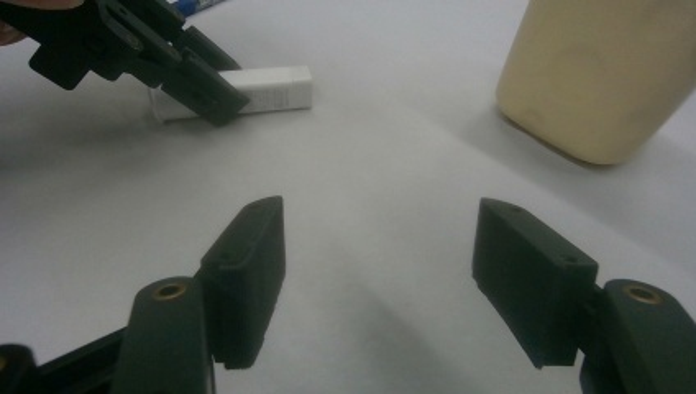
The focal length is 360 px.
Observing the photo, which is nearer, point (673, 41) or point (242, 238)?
point (242, 238)

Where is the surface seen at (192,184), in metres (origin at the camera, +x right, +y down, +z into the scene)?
(-0.077, -0.006, 0.179)

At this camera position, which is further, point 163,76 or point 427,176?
point 427,176

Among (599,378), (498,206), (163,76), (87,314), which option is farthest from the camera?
(163,76)

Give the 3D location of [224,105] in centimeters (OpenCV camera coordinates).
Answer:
(-6.7, -4.9, 19.3)

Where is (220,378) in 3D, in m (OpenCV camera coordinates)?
(-0.043, 0.061, 0.119)

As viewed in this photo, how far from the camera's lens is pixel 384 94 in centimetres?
23.8

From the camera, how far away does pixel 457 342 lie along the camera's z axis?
135mm

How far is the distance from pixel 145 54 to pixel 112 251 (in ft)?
0.283

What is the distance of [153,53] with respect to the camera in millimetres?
155

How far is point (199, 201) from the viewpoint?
172 mm

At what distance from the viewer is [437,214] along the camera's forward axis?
0.574 ft

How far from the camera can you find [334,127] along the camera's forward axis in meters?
0.213

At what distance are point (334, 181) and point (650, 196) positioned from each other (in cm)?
17.0

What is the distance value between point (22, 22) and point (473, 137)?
0.214 m

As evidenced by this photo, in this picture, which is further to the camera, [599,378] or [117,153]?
[117,153]

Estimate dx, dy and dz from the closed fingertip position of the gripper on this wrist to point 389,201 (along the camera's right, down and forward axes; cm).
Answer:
(1.2, -0.5, 6.6)

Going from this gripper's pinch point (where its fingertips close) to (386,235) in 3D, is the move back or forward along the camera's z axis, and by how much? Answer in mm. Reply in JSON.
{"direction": "forward", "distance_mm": 53}

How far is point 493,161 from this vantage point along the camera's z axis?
0.660 feet

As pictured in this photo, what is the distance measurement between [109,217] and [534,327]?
0.570 feet

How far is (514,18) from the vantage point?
32.7 cm

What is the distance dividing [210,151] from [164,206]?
4.0cm

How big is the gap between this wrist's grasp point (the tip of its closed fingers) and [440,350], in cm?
6.1

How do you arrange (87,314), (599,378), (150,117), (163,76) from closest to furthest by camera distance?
(599,378)
(87,314)
(163,76)
(150,117)

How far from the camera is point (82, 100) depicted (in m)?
0.216

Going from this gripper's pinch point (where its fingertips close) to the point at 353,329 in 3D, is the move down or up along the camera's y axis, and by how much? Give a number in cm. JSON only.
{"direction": "down", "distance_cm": 4.4}

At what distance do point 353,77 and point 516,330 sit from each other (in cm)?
20.5
